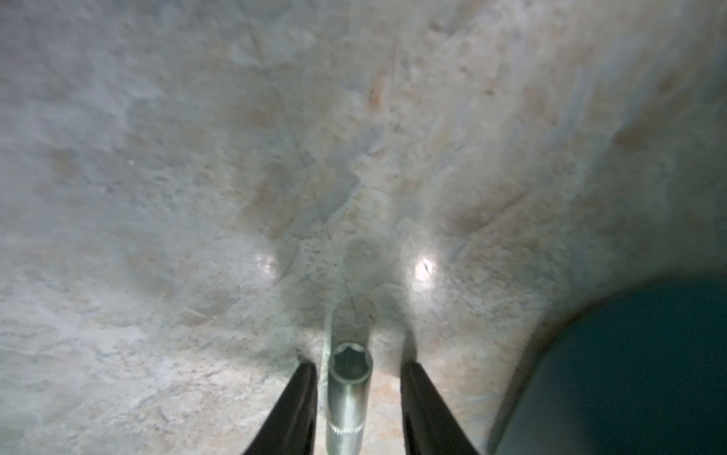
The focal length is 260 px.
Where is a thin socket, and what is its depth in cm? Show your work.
Pixel: (349, 362)
Endpoints: (327, 398), (367, 399)
Size in the image = √((367 − 327)² + (399 − 398)²) = 40 px
Real size ≈ 1.3 cm
Depth = focal length × real size ÷ size in the image = 260 × 1.3 ÷ 40 = 8.4 cm
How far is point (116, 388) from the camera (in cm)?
9.5
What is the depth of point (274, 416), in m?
0.069
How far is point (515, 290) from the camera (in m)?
0.081
